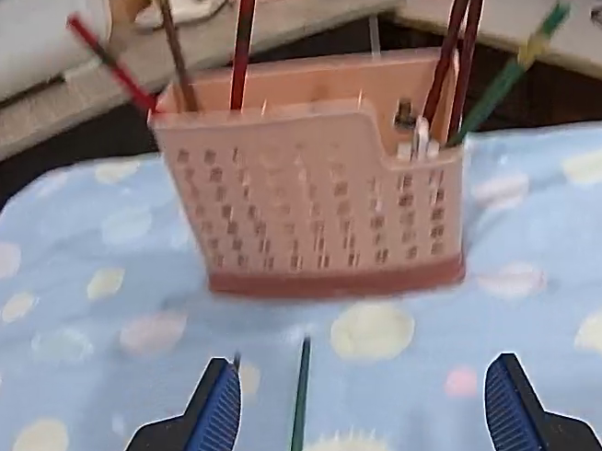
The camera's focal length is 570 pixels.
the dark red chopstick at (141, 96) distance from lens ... 12.3 in
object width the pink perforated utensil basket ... 7.1 in
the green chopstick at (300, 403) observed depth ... 12.7 in
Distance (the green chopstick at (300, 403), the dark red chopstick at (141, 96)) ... 8.0 in
